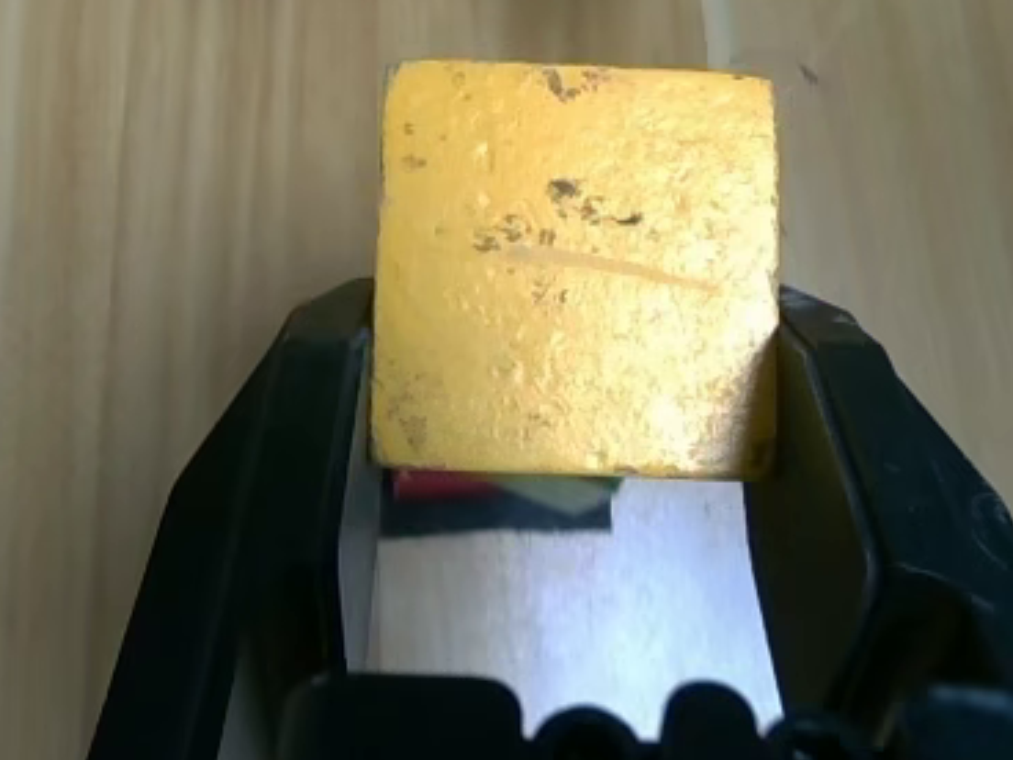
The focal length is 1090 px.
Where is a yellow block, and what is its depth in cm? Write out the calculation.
Location: (582, 218)
Edges: (569, 472), (587, 67)
Size in the image = √((587 − 569)² + (472 − 67)²) = 405 px
Physical size ≈ 4.1 cm
Distance from the camera = focal length × physical size / size in the image = 1090 × 4.1 / 405 = 11.0 cm
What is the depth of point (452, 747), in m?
0.061
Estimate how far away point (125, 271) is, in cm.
23.5
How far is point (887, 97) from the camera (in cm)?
26.3
